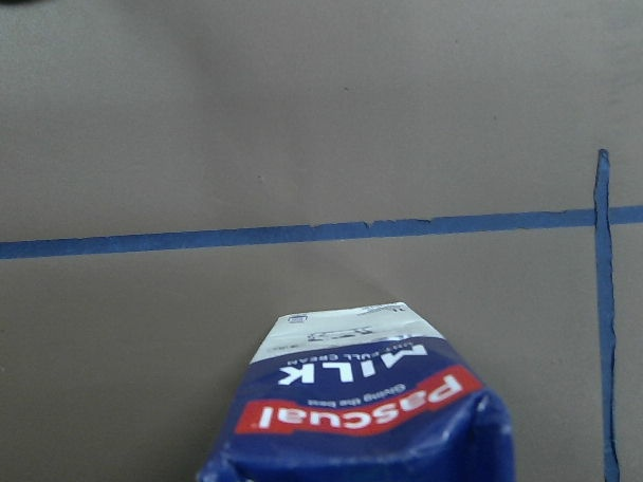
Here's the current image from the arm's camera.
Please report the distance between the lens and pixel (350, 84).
about 11.1 in
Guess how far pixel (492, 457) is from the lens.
about 4.0 in
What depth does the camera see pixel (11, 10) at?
about 11.1 in
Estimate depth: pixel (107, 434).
about 11.4 in
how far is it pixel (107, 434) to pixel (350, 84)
about 9.8 in
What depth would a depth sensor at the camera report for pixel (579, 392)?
about 11.2 in
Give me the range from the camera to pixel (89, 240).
about 11.3 in
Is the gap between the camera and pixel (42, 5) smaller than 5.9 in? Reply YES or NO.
NO
